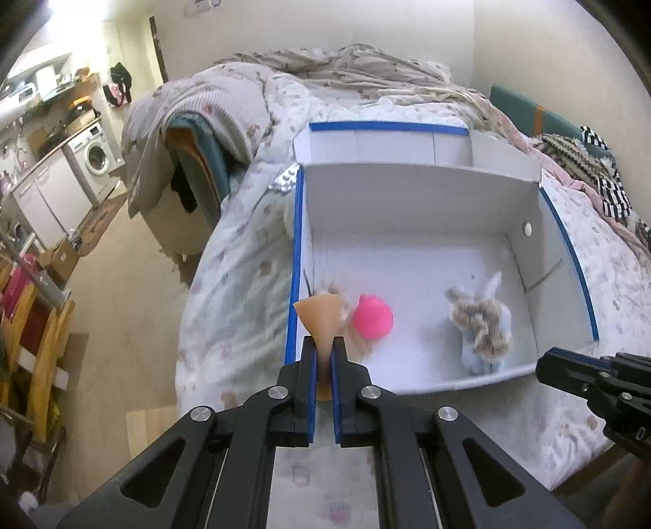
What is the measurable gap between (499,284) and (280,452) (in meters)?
0.362

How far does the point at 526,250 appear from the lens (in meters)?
0.291

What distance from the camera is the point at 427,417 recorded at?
0.068 m

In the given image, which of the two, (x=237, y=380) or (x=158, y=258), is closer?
(x=237, y=380)

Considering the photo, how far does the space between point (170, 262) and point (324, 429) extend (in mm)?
1167

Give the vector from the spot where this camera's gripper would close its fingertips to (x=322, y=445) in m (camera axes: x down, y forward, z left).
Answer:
(0.140, 0.089, 0.000)

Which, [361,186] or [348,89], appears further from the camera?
[348,89]

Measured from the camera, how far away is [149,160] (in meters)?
0.446

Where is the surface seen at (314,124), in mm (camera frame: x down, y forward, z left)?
(-303, 431, 16)

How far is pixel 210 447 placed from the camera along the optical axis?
0.061 metres

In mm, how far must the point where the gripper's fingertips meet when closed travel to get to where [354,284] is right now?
198

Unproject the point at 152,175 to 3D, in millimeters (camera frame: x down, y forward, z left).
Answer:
(-249, 472, 416)

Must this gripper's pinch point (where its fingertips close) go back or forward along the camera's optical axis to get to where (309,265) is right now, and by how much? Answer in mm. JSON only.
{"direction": "forward", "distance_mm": 155}

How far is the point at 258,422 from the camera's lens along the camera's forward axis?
6.7 cm

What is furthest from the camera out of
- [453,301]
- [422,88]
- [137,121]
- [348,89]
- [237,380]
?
[348,89]

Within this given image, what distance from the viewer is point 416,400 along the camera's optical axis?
0.241m

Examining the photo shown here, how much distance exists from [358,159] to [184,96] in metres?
0.447

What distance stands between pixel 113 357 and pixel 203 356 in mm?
969

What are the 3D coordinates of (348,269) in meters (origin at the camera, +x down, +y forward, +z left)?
(-0.010, 0.333, -0.034)

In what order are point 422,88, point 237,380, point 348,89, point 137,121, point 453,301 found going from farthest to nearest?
point 348,89, point 422,88, point 137,121, point 453,301, point 237,380

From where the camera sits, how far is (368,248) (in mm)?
346

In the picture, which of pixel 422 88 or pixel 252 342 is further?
pixel 422 88

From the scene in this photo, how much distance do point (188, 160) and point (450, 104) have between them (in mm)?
1023

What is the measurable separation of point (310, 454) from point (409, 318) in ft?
0.643

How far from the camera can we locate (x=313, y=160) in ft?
1.487

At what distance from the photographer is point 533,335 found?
0.856ft

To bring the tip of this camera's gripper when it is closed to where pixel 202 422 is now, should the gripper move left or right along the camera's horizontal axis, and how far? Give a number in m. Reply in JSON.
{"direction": "left", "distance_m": 0.038}
